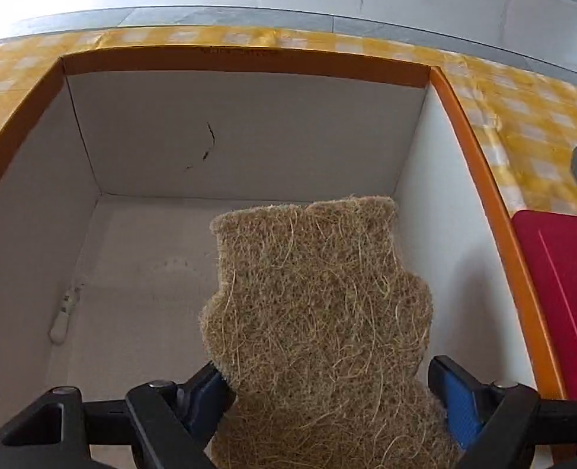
> Please report the distance between the lens and the surface at (483, 287). Tell me briefly.
15.5 cm.
> How far does the camera sit from the surface at (216, 95)? Tell me briefly.
Estimated at 23.1 cm.
> For this image, determine the depth of the surface at (311, 318). Answer in a sentence.
It's roughly 12.4 cm from the lens.
